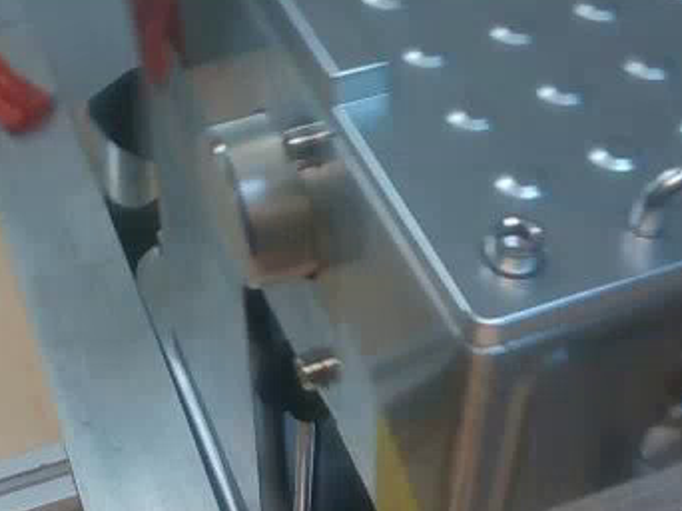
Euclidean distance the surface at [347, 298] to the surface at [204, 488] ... 25 centimetres
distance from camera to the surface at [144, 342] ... 53 centimetres
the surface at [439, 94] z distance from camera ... 21 centimetres
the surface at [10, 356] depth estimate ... 58 centimetres
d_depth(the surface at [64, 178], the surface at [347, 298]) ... 35 centimetres
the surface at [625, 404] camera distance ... 21 centimetres
